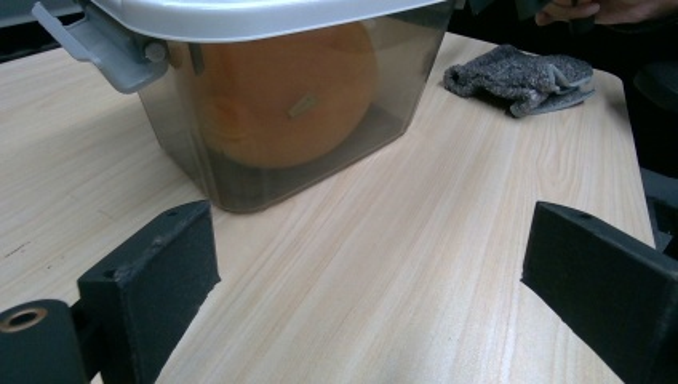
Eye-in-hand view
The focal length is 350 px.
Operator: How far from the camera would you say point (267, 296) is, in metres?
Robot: Approximately 0.192 m.
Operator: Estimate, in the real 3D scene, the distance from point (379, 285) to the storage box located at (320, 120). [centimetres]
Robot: Looks like 10.6 cm.
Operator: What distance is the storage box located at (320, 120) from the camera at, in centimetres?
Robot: Estimated at 21.7 cm.
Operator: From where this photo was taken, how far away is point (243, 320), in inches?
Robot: Roughly 7.1 in from the viewpoint.
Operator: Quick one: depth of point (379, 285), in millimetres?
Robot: Estimated at 202 mm.
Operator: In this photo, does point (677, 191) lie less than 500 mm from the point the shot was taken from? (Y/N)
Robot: N
